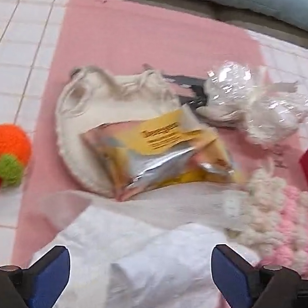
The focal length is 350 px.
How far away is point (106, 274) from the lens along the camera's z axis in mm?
202

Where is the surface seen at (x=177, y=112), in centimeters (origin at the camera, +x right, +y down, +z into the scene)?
(1.9, -3.4, 28.3)

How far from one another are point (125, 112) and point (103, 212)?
132 mm

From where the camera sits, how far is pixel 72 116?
29.9 cm

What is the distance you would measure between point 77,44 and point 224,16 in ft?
1.10

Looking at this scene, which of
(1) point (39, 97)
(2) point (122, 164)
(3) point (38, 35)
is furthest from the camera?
(3) point (38, 35)

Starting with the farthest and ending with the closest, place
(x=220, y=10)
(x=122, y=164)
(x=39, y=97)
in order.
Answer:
(x=220, y=10) → (x=39, y=97) → (x=122, y=164)

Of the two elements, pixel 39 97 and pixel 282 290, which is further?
pixel 39 97

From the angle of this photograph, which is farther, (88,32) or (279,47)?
(279,47)

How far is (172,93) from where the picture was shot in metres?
0.35

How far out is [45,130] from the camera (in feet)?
0.98

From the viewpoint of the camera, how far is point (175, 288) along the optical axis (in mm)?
197

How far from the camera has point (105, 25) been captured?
1.426ft

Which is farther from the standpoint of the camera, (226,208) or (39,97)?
(39,97)

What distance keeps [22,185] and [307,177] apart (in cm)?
28.0

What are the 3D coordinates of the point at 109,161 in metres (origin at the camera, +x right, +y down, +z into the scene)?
(-0.033, 0.005, 0.255)

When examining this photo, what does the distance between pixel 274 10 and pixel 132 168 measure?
1.651ft

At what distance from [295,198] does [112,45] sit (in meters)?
0.28

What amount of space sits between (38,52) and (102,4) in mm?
154

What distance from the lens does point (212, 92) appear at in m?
0.34

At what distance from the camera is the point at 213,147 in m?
0.27

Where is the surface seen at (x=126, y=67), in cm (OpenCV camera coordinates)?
(-3.1, -9.9, 38.7)

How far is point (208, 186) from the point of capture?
0.853 ft
